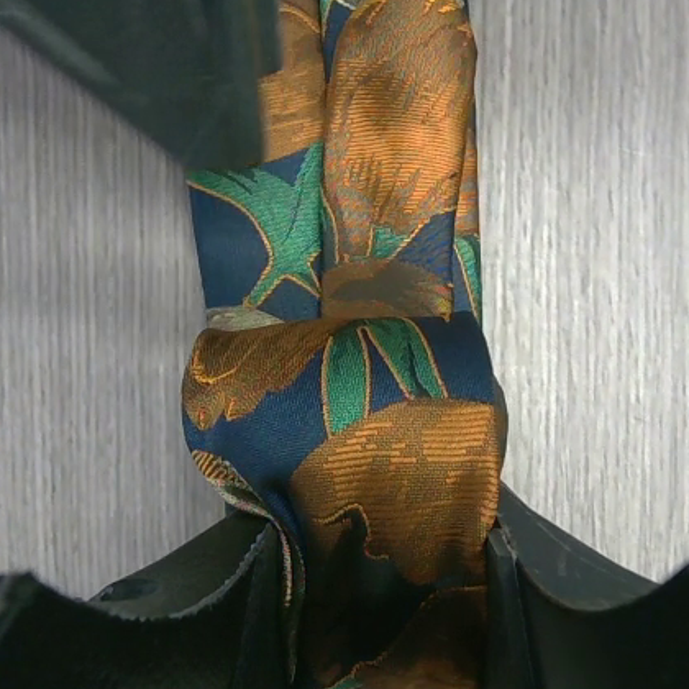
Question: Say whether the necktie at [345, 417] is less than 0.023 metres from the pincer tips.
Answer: nope

